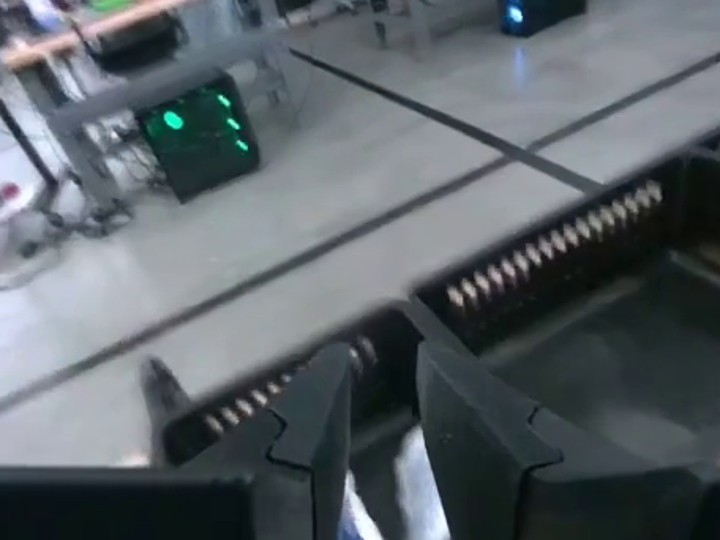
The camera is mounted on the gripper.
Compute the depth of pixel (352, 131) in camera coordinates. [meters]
2.532 meters.
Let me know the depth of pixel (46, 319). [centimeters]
183.7 centimeters.
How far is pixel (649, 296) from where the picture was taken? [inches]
9.8 inches.
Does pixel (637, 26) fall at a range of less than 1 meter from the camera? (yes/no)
No.
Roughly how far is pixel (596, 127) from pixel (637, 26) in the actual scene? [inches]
47.4 inches.
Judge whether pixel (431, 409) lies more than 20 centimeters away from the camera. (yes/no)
No.
